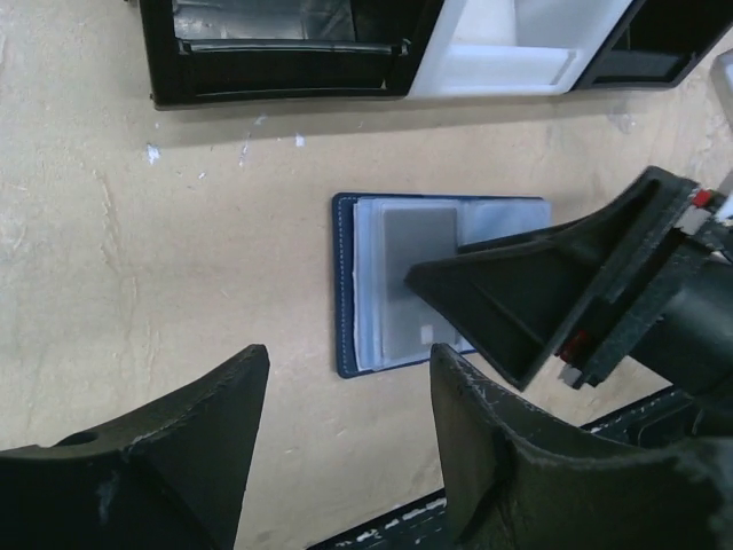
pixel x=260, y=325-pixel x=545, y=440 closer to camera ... pixel x=545, y=440
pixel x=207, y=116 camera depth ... 0.211 m
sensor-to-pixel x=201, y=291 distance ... 0.217 m
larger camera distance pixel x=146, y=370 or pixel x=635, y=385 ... pixel x=635, y=385
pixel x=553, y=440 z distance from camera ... 0.070 m
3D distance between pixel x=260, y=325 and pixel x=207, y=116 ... 0.106 m
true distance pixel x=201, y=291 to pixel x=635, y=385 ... 0.378 m
